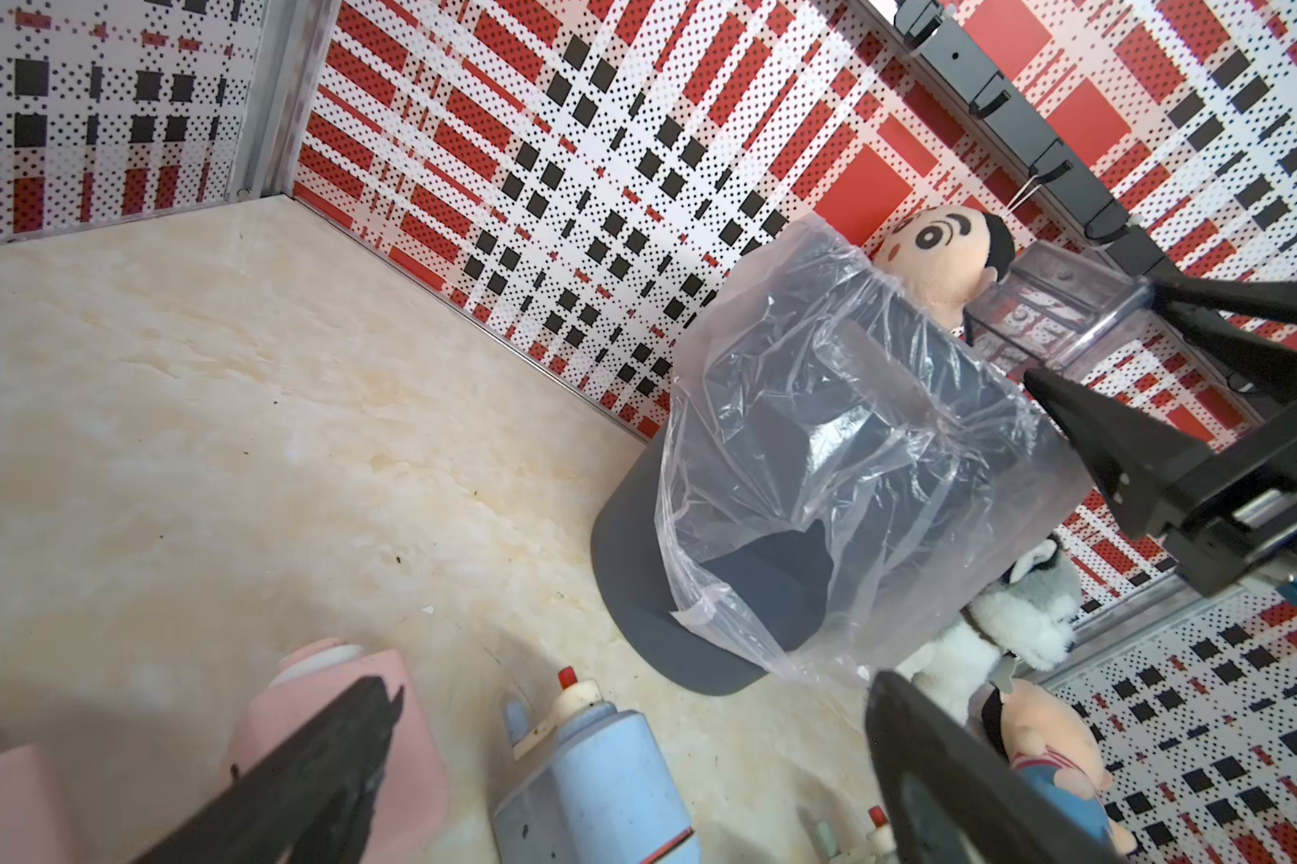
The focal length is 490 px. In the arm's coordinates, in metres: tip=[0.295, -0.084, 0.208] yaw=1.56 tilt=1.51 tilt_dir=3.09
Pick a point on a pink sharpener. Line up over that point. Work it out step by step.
Pink sharpener: at (422, 762)
Going straight down, the gripper lands: below the picture
Offset right in the picture ≈ -0.003 m
Offset up in the picture ≈ 0.037 m
Picture right, in the arm's axes = (cos(yaw), sin(yaw)) = (cos(1.56), sin(1.56)) = (0.011, 1.000)
Picture up, in the arm's axes = (-sin(yaw), cos(yaw)) = (-1.000, 0.011)
Move = offset right × picture right + offset up × picture up = -0.003 × (0.011, 1.000) + 0.037 × (-1.000, 0.011) = (-0.037, -0.003) m
Target = tip + move = (0.295, -0.084) + (-0.037, -0.003) = (0.258, -0.087) m
Length of the move = √((-0.037)² + (-0.003)²) = 0.037 m
Lined up to begin with (within 0.02 m)? 0.037 ≥ 0.02, so no
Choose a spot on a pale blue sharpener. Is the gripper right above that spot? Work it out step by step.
Pale blue sharpener: at (600, 776)
Going straight down, the gripper lands: below the picture
Offset right in the picture ≈ 0.071 m
Offset up in the picture ≈ 0.052 m
Picture right, in the arm's axes = (cos(yaw), sin(yaw)) = (cos(1.56), sin(1.56)) = (0.011, 1.000)
Picture up, in the arm's axes = (-sin(yaw), cos(yaw)) = (-1.000, 0.011)
Move = offset right × picture right + offset up × picture up = 0.071 × (0.011, 1.000) + 0.052 × (-1.000, 0.011) = (-0.051, 0.072) m
Target = tip + move = (0.295, -0.084) + (-0.051, 0.072) = (0.244, -0.012) m
Length of the move = √((-0.051)² + 0.072²) = 0.088 m
Lined up (within 0.02 m)? 0.088 ≥ 0.02, so no
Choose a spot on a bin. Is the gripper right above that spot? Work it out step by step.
Bin: at (645, 571)
Going straight down, the gripper lands: below the picture
Offset right in the picture ≈ 0.113 m
Offset up in the picture ≈ 0.194 m
Picture right, in the arm's axes = (cos(yaw), sin(yaw)) = (cos(1.56), sin(1.56)) = (0.011, 1.000)
Picture up, in the arm's axes = (-sin(yaw), cos(yaw)) = (-1.000, 0.011)
Move = offset right × picture right + offset up × picture up = 0.113 × (0.011, 1.000) + 0.194 × (-1.000, 0.011) = (-0.193, 0.115) m
Target = tip + move = (0.295, -0.084) + (-0.193, 0.115) = (0.102, 0.031) m
Length of the move = √((-0.193)² + 0.115²) = 0.225 m
Lined up (within 0.02 m)? 0.225 ≥ 0.02, so no
